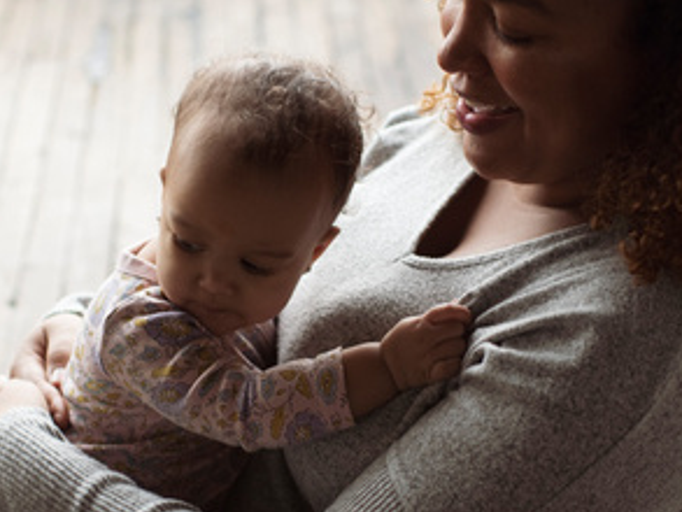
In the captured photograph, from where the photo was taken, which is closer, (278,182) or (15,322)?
(278,182)

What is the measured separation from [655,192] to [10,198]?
2.46m

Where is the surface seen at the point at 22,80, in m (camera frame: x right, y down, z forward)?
(-0.87, -0.48, 4.15)

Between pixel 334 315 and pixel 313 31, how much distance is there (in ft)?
10.4

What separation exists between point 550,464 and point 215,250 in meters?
0.38

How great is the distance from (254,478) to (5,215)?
79.6 inches

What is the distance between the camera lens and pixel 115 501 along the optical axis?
134cm

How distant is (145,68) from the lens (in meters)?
4.23

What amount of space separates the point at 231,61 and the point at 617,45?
1.15 feet

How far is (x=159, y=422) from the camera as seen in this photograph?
146 cm

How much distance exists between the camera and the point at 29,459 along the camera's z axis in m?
1.39

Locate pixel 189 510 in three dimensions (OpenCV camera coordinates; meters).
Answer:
(-0.13, 0.23, 1.34)

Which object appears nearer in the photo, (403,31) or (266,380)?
(266,380)

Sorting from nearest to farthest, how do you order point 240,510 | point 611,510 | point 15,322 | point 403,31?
point 611,510 < point 240,510 < point 15,322 < point 403,31

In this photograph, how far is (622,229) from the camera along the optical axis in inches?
51.3

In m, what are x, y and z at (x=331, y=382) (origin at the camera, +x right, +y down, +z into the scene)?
(-0.01, 0.11, 1.35)

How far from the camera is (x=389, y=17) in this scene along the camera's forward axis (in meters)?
4.64

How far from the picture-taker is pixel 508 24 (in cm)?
130

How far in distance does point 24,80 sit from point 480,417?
3.14 m

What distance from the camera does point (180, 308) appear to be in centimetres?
145

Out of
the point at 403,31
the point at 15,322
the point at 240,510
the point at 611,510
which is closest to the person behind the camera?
the point at 611,510

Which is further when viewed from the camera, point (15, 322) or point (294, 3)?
point (294, 3)

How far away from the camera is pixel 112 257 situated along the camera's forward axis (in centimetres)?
325
